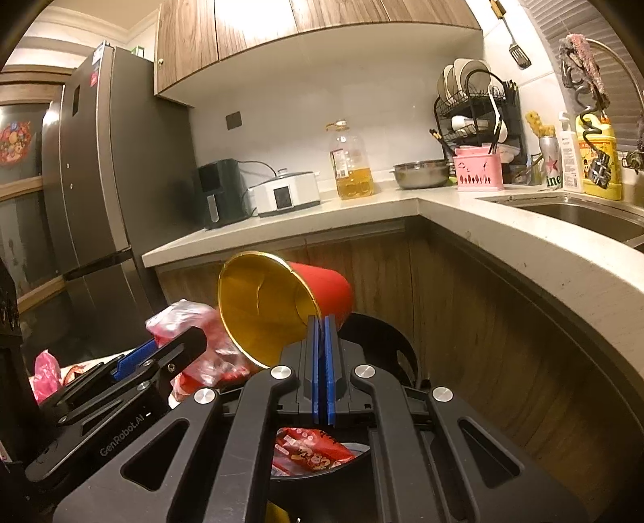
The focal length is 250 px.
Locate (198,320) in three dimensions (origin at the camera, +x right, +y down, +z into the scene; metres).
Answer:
(-0.080, 0.038, 0.147)

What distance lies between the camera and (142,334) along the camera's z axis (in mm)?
757

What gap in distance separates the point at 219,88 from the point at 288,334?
1.360 meters

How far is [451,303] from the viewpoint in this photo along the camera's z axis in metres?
0.539

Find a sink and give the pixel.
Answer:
(580, 209)

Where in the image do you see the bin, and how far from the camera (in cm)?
(382,338), 26.8 cm

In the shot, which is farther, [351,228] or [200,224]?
[200,224]

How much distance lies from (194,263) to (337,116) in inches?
37.25

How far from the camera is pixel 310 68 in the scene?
1003 millimetres

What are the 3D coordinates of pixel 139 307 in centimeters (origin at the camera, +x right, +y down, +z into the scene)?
(-66.8, 16.4, 73.0)

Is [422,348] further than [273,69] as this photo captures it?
No

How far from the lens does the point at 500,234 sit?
24.4cm

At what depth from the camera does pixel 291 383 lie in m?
0.077

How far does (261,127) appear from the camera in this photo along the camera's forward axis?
1131 mm

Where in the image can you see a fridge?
(93, 173)

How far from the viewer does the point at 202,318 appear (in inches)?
5.84

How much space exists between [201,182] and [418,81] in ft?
3.943

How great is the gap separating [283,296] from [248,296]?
26 millimetres

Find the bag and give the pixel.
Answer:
[220,346]

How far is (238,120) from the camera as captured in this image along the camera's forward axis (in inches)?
44.33

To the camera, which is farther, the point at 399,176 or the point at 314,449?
the point at 399,176
